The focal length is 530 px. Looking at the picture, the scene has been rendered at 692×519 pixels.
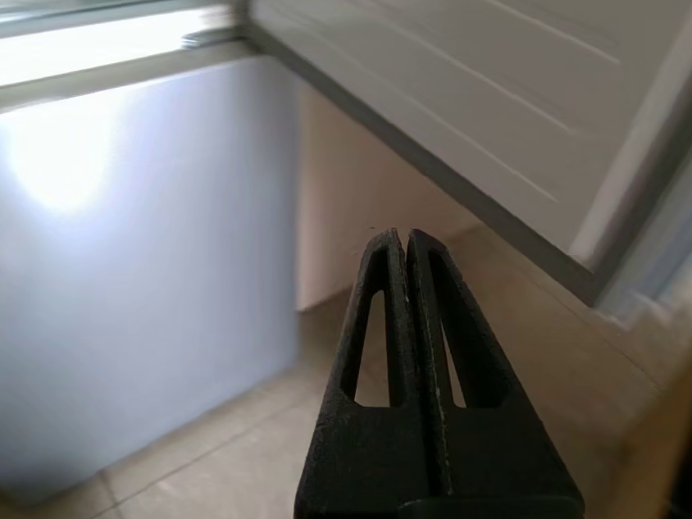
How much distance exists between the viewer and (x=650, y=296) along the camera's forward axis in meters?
0.382

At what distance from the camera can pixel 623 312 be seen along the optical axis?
39.2 cm

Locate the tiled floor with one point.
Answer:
(227, 475)

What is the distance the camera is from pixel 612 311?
1.297ft

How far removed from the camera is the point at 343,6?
536 millimetres
